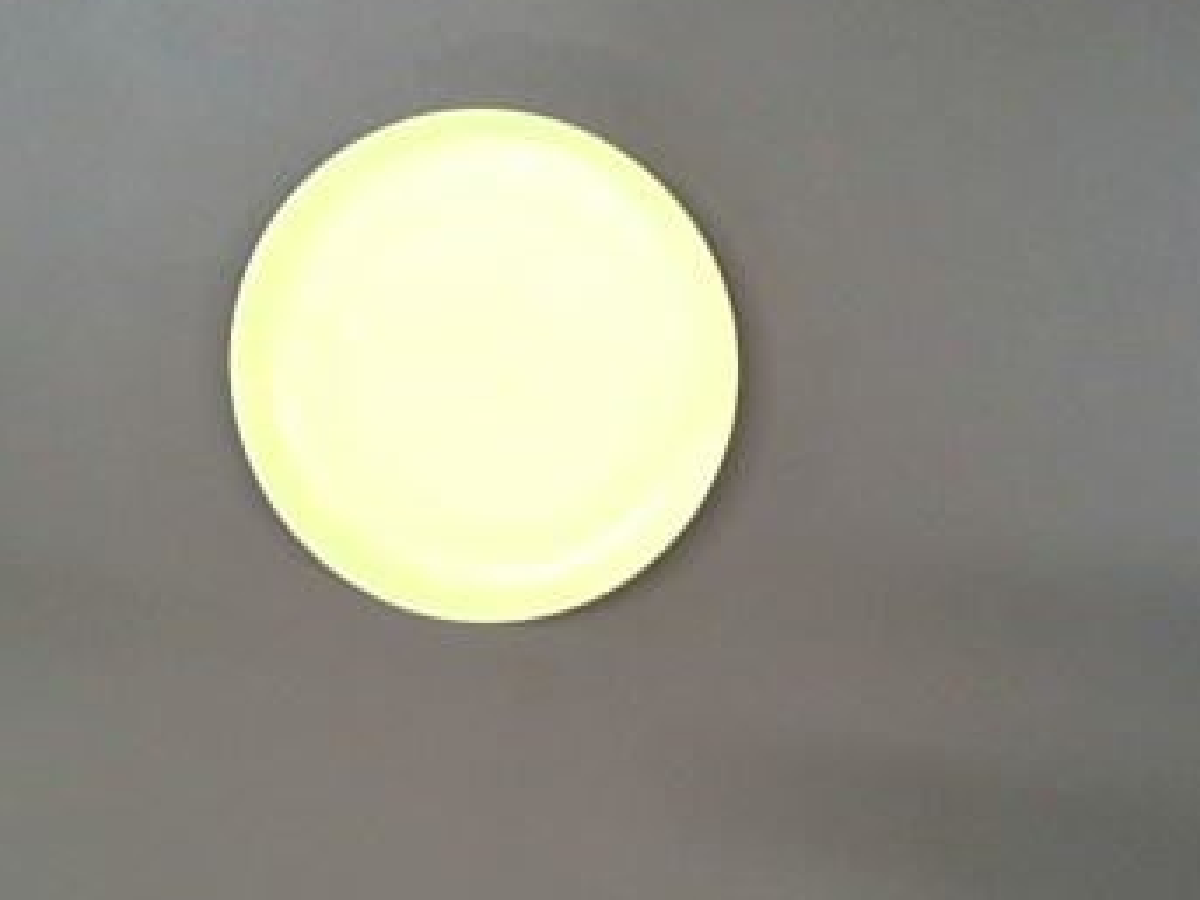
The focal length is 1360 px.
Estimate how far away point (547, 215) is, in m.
0.489
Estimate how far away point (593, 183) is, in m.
0.483
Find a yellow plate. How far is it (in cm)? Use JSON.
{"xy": [488, 369], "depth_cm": 50.3}
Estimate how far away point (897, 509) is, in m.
0.495
